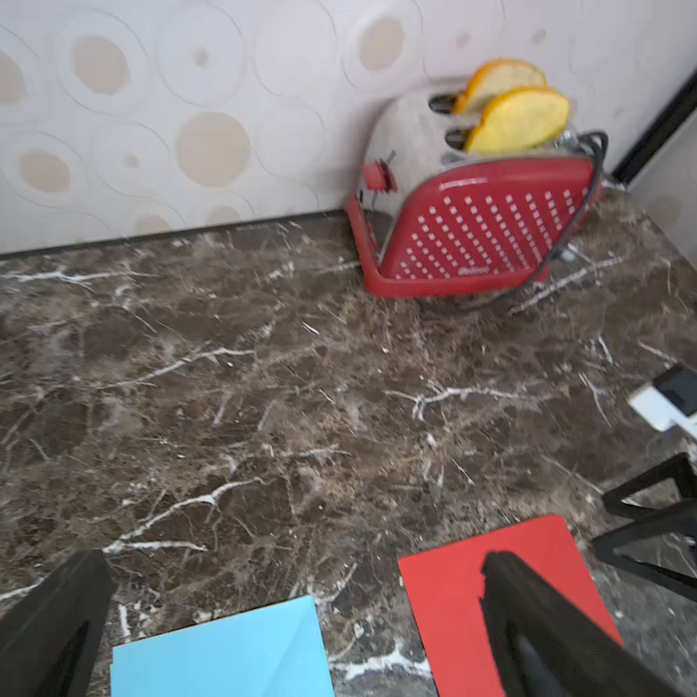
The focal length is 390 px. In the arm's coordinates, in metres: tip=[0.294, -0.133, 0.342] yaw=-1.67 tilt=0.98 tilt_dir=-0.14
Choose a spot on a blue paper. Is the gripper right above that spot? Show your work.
Blue paper: at (253, 654)
Spot straight below the gripper: (276, 580)
Gap right in the image ~ -0.021 m
Gap up in the image ~ -0.055 m
Image right, in the arm's axes = (cos(yaw), sin(yaw)) = (cos(-1.67), sin(-1.67)) = (-0.099, -0.995)
Image up, in the arm's axes = (-sin(yaw), cos(yaw)) = (0.995, -0.099)
Move = gap right * image right + gap up * image up = -0.021 * (-0.099, -0.995) + (-0.055) * (0.995, -0.099) = (-0.053, 0.026) m
Goal = tip + move = (0.294, -0.133) + (-0.053, 0.026) = (0.241, -0.107) m
Length of the move = sqrt((-0.053)**2 + 0.026**2) = 0.059 m
Lined up (within 0.02 m)? 0.059 >= 0.02, so no
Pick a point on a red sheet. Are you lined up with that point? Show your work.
Red sheet: at (443, 577)
Spot straight below the gripper: (276, 580)
Gap right in the image ~ 0.168 m
Gap up in the image ~ 0.003 m
Image right, in the arm's axes = (cos(yaw), sin(yaw)) = (cos(-1.67), sin(-1.67)) = (-0.099, -0.995)
Image up, in the arm's axes = (-sin(yaw), cos(yaw)) = (0.995, -0.099)
Move = gap right * image right + gap up * image up = 0.168 * (-0.099, -0.995) + 0.003 * (0.995, -0.099) = (-0.014, -0.167) m
Goal = tip + move = (0.294, -0.133) + (-0.014, -0.167) = (0.280, -0.300) m
Length of the move = sqrt((-0.014)**2 + (-0.167)**2) = 0.168 m
Lined up (within 0.02 m)? 0.168 >= 0.02, so no
